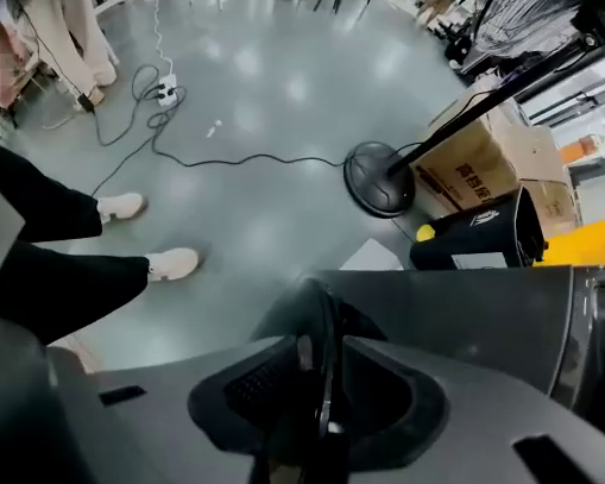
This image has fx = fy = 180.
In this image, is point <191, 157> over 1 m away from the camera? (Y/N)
N
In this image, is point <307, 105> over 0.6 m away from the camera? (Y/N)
Y
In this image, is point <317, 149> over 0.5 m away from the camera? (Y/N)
Y
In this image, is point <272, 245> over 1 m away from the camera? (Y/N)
N
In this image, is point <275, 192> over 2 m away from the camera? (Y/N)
N
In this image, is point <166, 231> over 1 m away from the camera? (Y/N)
N
